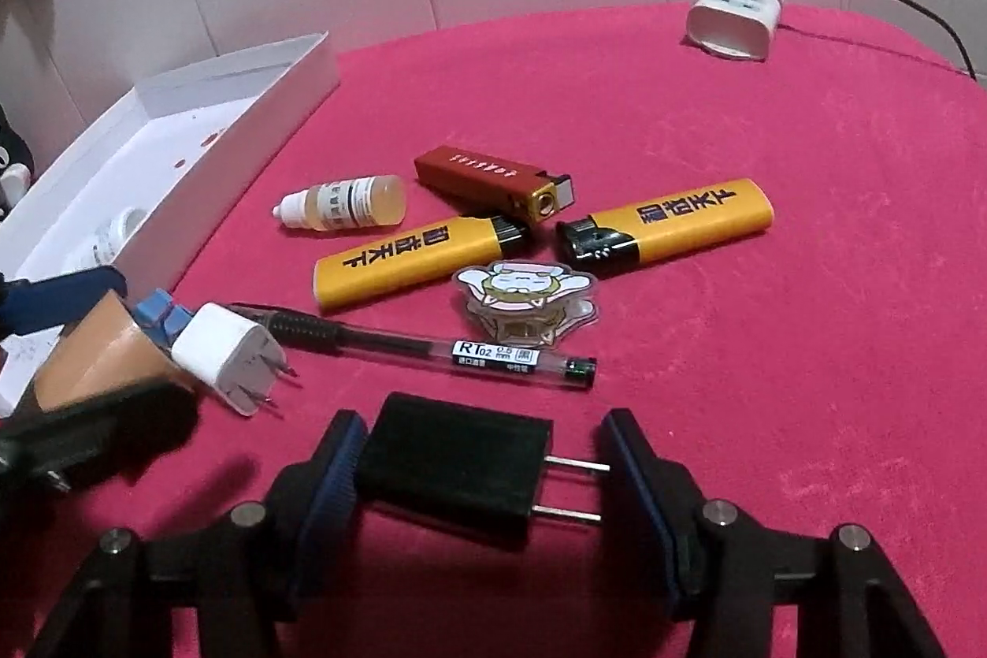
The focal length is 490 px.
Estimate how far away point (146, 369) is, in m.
0.129
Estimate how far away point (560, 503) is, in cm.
11.5
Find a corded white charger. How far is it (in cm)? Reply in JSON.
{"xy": [736, 16], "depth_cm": 23.2}
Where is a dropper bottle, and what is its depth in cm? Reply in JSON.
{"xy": [341, 205], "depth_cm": 18.7}
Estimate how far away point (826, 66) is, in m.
0.232
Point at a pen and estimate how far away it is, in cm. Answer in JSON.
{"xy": [432, 352], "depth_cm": 14.6}
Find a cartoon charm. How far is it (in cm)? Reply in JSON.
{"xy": [527, 295], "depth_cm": 14.1}
